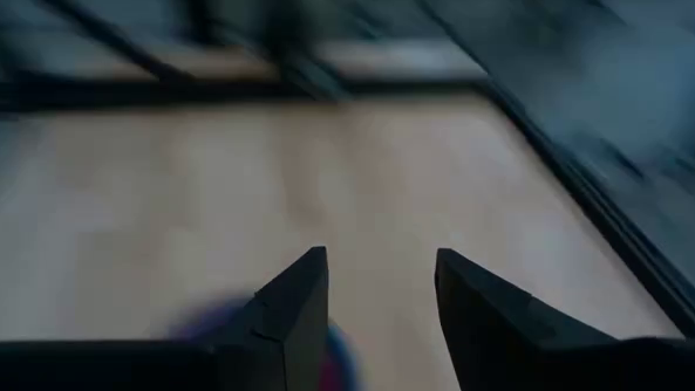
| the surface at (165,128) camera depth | 52.9cm |
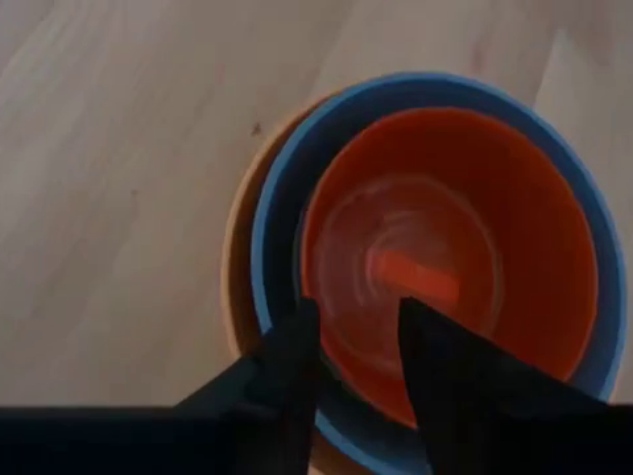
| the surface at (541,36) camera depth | 28.8cm |
